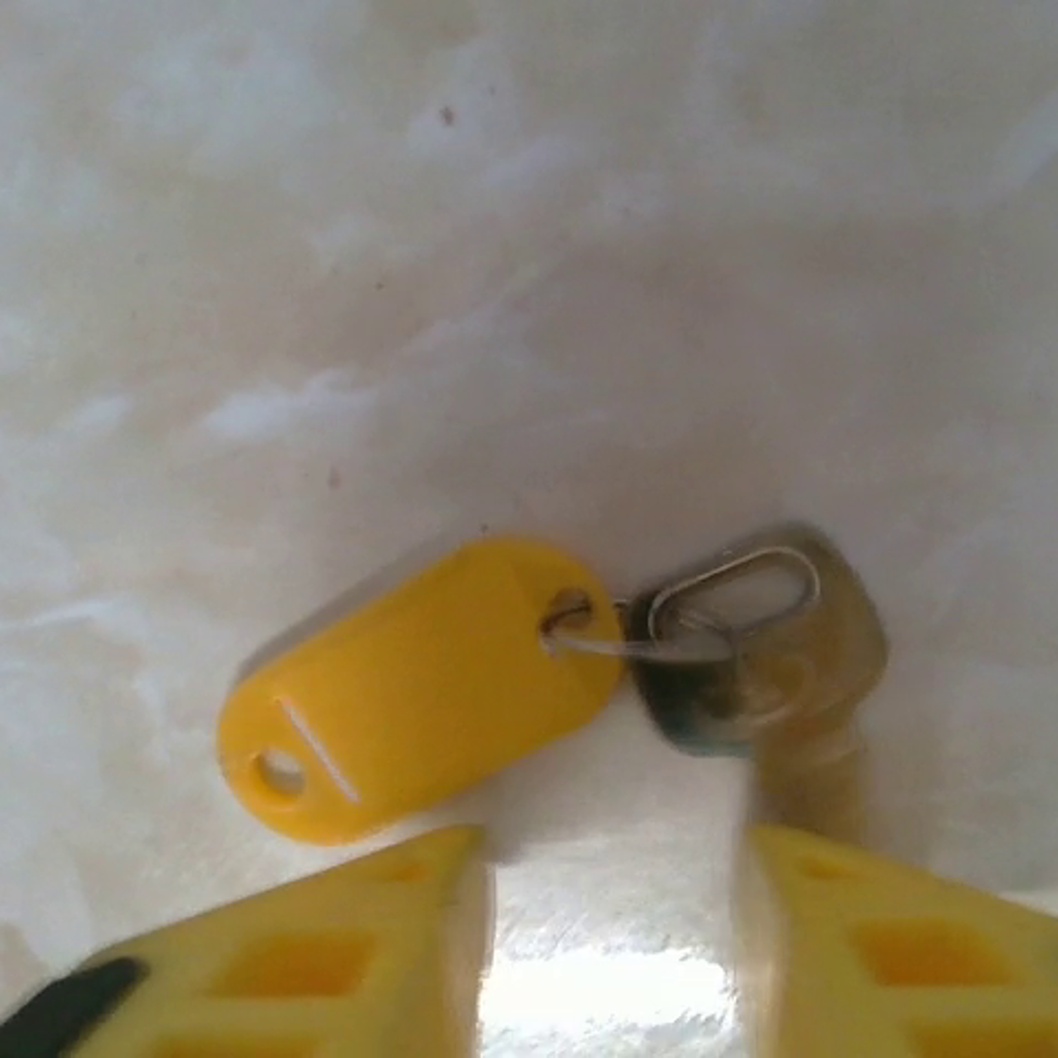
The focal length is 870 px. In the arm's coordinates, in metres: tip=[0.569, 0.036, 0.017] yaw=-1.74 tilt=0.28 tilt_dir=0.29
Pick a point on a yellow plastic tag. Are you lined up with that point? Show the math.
Yellow plastic tag: pixel (424, 686)
Going straight down, the gripper lands at: (616, 855)
Offset right in the picture ~ -0.020 m
Offset up in the picture ~ 0.020 m
Picture right, in the arm's axes = (cos(yaw), sin(yaw)) = (cos(-1.74), sin(-1.74)) = (-0.168, -0.986)
Picture up, in the arm's axes = (-sin(yaw), cos(yaw)) = (0.986, -0.168)
Move = offset right * picture right + offset up * picture up = -0.020 * (-0.168, -0.986) + 0.020 * (0.986, -0.168) = (0.023, 0.016) m
Target = tip + move = (0.569, 0.036) + (0.023, 0.016) = (0.592, 0.052) m
Distance to move = sqrt(0.023**2 + 0.016**2) = 0.028 m
Lined up (within 0.02 m)? 0.028 >= 0.02, so no
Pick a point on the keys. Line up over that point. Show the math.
Keys: pixel (752, 651)
Going straight down, the gripper lands at: (616, 855)
Offset right in the picture ~ 0.014 m
Offset up in the picture ~ 0.025 m
Picture right, in the arm's axes = (cos(yaw), sin(yaw)) = (cos(-1.74), sin(-1.74)) = (-0.168, -0.986)
Picture up, in the arm's axes = (-sin(yaw), cos(yaw)) = (0.986, -0.168)
Move = offset right * picture right + offset up * picture up = 0.014 * (-0.168, -0.986) + 0.025 * (0.986, -0.168) = (0.022, -0.018) m
Target = tip + move = (0.569, 0.036) + (0.022, -0.018) = (0.591, 0.018) m
Distance to move = sqrt(0.022**2 + (-0.018)**2) = 0.028 m
Lined up to begin with (within 0.02 m)? 0.028 >= 0.02, so no
